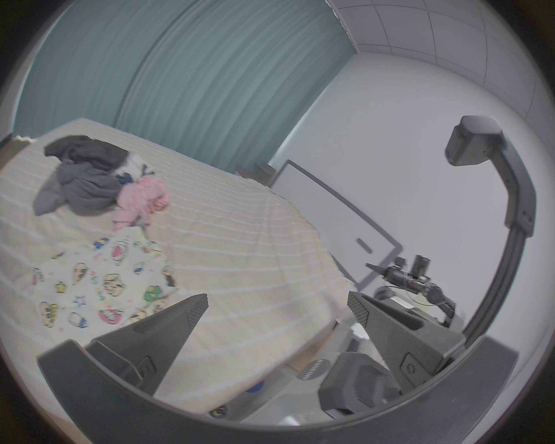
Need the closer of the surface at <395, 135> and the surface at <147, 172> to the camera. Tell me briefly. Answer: Should be the surface at <147, 172>.
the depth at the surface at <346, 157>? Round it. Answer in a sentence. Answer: The camera is 125 cm from the surface at <346, 157>.
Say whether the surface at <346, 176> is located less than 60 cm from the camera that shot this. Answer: nope
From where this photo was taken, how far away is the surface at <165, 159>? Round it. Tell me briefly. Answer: Maybe 81 cm.
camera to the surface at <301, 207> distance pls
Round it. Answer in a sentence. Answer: The camera is 147 cm from the surface at <301, 207>.
